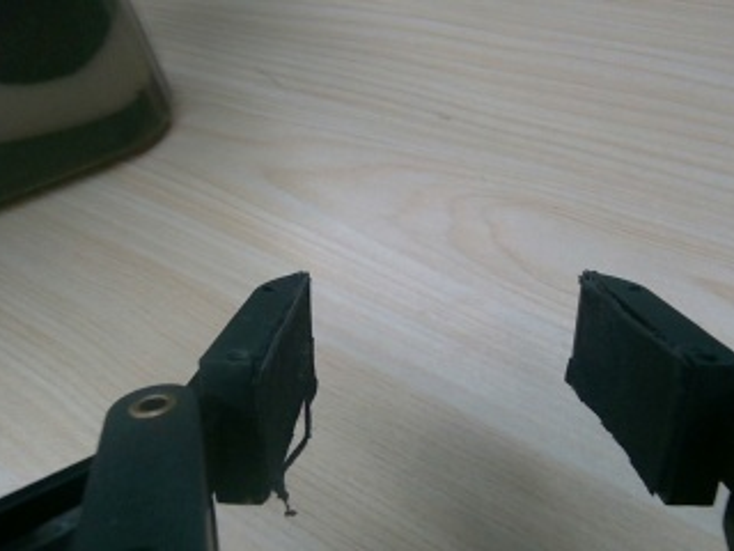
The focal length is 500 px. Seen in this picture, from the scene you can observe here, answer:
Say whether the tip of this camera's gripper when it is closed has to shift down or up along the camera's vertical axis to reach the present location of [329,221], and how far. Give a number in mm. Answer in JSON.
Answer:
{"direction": "up", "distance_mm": 26}

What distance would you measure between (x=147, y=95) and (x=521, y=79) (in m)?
0.16

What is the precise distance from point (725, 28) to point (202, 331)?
256 millimetres

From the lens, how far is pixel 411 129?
8.04 inches

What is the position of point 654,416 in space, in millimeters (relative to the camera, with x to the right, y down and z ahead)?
(43, 21, 72)

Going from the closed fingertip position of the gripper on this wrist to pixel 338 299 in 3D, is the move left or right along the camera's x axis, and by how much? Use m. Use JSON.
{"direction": "left", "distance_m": 0.025}

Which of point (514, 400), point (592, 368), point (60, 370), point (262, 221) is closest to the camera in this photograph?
point (592, 368)

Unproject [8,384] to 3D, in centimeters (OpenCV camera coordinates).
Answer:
(-11.0, 3.4, 16.1)

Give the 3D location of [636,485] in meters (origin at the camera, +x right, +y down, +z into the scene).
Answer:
(0.066, 0.051, 0.117)

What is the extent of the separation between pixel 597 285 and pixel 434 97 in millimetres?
148

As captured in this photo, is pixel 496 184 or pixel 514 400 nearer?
pixel 514 400

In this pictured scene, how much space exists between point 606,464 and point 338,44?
0.723 ft

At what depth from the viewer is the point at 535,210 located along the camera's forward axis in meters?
0.17

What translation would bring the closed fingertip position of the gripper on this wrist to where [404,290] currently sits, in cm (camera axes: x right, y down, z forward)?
(-0.4, -0.2, 4.8)

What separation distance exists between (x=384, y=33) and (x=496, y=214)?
13.2cm

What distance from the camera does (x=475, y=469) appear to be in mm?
125

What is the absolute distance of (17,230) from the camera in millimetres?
202

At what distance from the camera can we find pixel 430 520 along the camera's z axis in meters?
0.12

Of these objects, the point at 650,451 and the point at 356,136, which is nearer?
the point at 650,451

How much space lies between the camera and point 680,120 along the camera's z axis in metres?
0.18

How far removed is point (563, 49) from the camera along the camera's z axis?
8.69 inches

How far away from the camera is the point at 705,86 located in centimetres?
19.3

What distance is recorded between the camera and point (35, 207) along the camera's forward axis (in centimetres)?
20.8

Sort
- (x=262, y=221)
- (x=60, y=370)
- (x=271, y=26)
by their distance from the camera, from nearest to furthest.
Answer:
(x=60, y=370)
(x=262, y=221)
(x=271, y=26)

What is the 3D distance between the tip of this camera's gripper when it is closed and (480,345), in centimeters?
4.0

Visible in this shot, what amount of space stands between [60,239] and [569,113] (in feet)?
0.67

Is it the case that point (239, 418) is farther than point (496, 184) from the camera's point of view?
No
